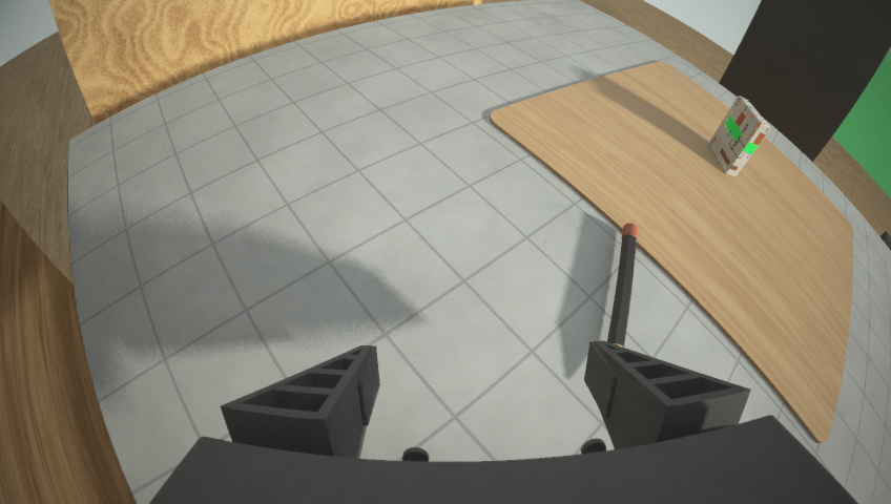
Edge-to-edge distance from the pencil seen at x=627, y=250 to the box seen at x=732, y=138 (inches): 5.7
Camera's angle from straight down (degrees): 37
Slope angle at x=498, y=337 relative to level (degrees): 0
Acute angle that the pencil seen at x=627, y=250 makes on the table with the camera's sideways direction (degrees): 68
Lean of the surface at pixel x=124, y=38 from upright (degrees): 0
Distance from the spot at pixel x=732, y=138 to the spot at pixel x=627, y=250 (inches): 7.0
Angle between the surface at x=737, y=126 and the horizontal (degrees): 90
